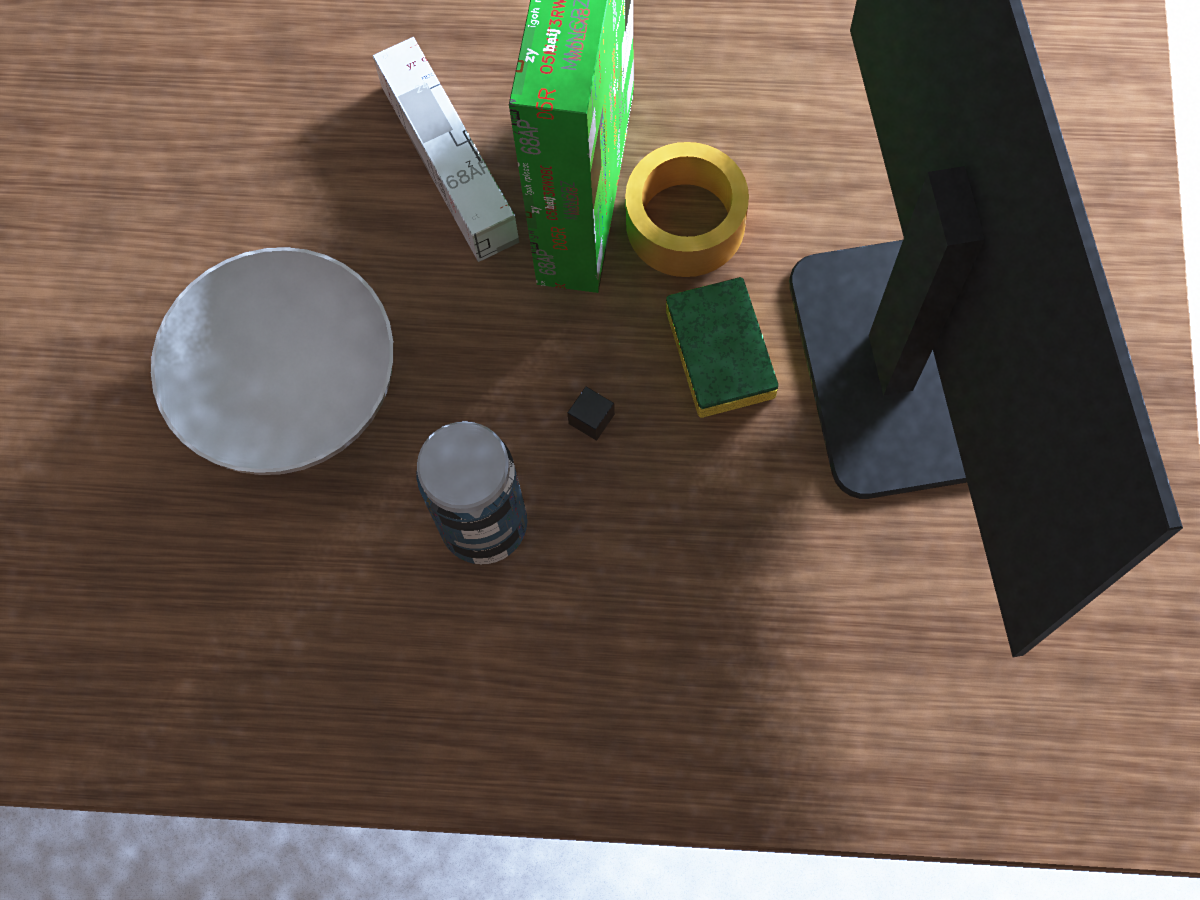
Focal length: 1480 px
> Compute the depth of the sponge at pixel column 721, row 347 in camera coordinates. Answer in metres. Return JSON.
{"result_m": 1.21}
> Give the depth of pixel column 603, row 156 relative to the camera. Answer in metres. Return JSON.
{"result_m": 1.14}
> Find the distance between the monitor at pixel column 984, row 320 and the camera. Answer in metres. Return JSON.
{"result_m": 0.99}
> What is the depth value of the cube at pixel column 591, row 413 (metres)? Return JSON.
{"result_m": 1.20}
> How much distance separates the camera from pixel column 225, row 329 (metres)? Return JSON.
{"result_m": 1.24}
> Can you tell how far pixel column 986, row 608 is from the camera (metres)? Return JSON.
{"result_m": 1.16}
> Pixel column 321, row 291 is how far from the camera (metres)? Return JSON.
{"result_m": 1.24}
